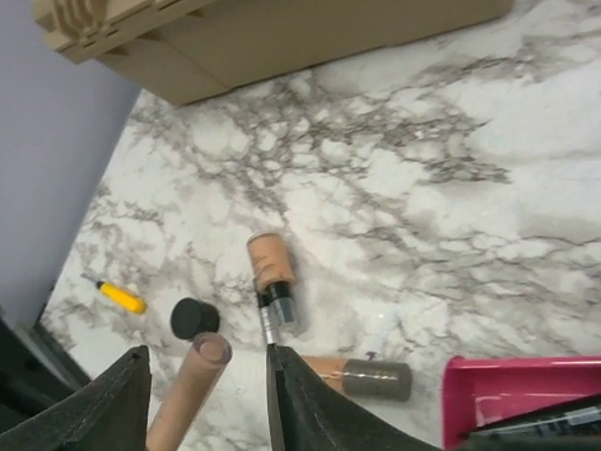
### how much left or right till im lined up with the black cap
Give it in inches. Reply in plain English.
Roughly 1.2 inches to the left.

### Would the hand remain short of the black cap following a 5.2 inches forward move along its axis? (Y/N)
Y

